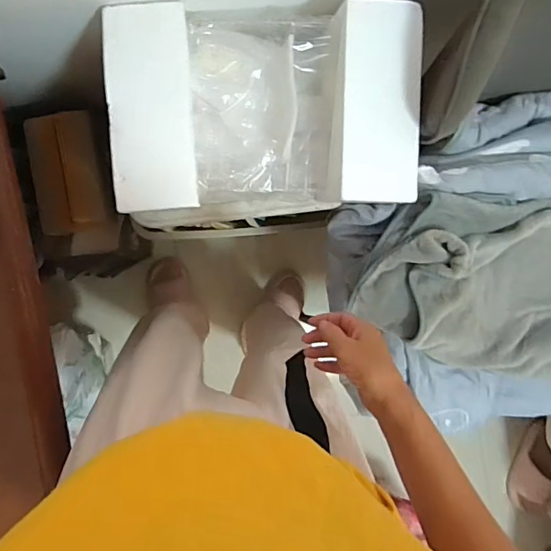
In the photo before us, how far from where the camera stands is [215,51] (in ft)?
2.131

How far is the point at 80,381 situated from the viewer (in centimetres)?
92.5

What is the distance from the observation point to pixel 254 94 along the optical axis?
686 mm

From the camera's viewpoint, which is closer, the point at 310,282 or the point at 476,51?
the point at 476,51

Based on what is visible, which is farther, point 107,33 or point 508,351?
point 508,351

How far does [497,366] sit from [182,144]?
60.6 cm

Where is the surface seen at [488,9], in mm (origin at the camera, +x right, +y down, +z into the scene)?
(249, -317, 550)

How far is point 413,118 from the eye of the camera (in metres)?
0.662

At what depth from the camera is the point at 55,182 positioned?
903mm

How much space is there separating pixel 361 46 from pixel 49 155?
2.091 ft

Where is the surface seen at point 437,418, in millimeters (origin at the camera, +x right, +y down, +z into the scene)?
(261, 228, 848)

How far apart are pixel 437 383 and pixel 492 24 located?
54.5 cm

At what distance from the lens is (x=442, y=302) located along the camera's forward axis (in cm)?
75.7

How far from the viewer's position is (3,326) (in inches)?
21.01

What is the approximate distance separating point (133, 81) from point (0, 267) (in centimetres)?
29.9

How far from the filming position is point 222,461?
1.070 feet

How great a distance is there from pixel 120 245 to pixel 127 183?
48.7 cm

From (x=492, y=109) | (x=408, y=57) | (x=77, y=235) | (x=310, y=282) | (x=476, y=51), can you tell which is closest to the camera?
(x=476, y=51)

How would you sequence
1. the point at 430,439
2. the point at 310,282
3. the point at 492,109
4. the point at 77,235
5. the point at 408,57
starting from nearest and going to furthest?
1. the point at 430,439
2. the point at 408,57
3. the point at 492,109
4. the point at 77,235
5. the point at 310,282

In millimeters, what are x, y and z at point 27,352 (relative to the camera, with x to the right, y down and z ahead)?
(-302, 90, 553)

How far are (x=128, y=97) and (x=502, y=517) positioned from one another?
5.347 ft

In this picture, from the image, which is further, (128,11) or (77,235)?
(77,235)

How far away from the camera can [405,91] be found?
656mm
